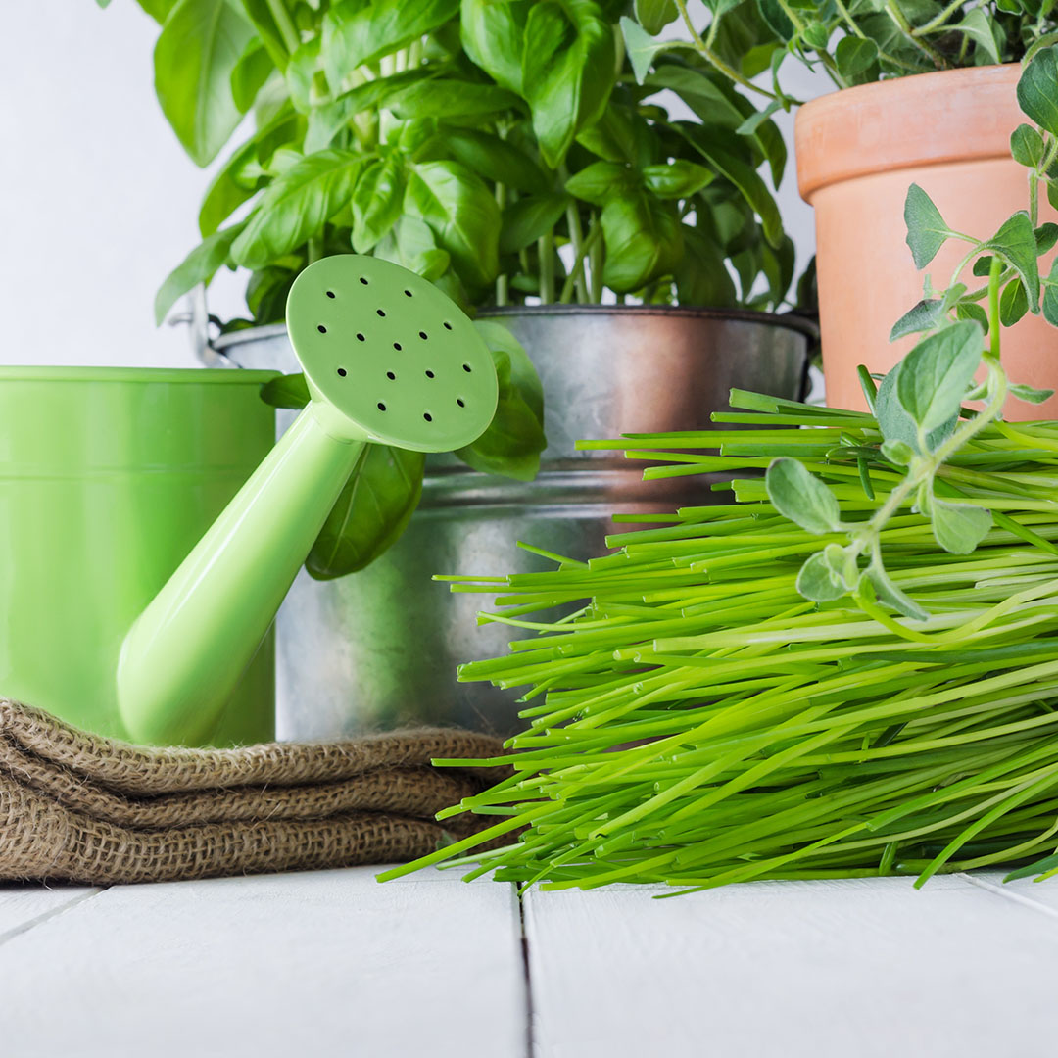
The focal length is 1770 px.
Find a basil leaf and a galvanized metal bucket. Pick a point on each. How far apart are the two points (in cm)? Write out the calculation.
Basil leaf: at (368, 511), depth ≈ 54.1 cm
Galvanized metal bucket: at (483, 517), depth ≈ 59.5 cm
Difference in the image plane ≈ 3.4 cm
Depth difference = 59.5 − 54.1 = 5.4 cm
Distance = √(difference in the image plane² + depth difference²) = √(3.4² + 5.4²) = 6.4 cm
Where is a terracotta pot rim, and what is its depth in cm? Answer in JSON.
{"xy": [906, 123], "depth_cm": 50.4}
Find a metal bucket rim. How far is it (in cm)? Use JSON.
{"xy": [573, 309], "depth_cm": 57.2}
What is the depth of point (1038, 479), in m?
0.427
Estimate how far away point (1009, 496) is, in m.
0.426
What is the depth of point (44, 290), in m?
0.839
